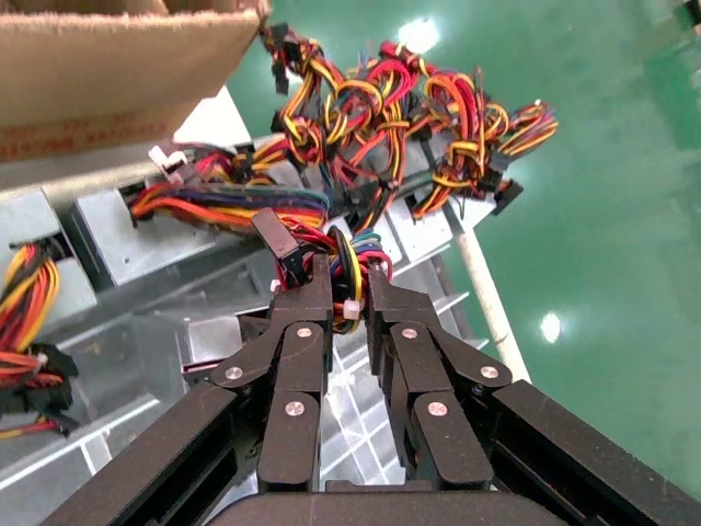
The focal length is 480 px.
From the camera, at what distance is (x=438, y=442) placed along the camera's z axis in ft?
0.276

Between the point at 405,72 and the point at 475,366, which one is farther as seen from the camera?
the point at 405,72

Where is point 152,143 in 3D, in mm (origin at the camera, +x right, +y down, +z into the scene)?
(-275, -166, 645)

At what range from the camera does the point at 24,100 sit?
40.9cm

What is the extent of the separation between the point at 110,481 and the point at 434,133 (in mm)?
504

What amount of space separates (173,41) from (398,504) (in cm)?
45.8

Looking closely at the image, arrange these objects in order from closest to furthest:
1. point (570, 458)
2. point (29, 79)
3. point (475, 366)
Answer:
point (570, 458) < point (475, 366) < point (29, 79)

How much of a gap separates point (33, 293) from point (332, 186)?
0.231m

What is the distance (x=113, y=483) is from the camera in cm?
7.2

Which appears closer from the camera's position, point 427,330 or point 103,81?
point 427,330

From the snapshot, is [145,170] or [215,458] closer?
[215,458]

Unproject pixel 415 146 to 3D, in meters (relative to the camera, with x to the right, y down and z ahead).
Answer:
(0.069, -0.126, 0.526)

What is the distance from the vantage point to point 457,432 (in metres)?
0.086

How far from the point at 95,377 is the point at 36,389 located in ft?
0.474

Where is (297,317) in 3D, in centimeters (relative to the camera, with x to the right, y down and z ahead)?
(-1.4, 1.4, 12.6)

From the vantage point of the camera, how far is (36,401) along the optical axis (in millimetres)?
275

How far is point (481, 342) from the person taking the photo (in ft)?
2.306

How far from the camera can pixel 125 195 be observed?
32.4 centimetres

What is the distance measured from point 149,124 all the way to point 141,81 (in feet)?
0.413

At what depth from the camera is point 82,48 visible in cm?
37.4

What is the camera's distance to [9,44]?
0.333 meters

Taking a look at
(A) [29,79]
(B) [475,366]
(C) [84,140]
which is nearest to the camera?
(B) [475,366]

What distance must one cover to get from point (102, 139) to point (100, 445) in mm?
364
